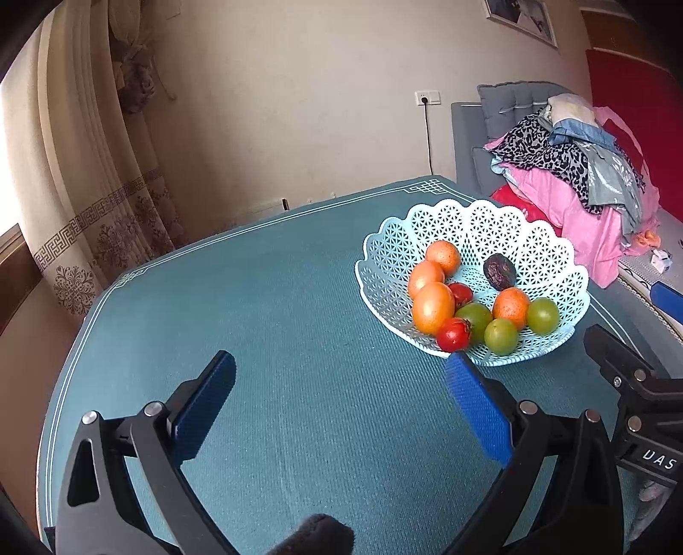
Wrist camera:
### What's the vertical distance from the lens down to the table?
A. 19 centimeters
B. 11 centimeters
A.

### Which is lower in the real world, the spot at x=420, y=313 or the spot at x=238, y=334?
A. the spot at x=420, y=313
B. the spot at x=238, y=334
B.

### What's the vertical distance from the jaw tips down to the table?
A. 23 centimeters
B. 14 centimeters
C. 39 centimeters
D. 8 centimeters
D.

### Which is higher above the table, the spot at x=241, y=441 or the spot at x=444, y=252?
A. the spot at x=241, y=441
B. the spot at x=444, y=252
B.

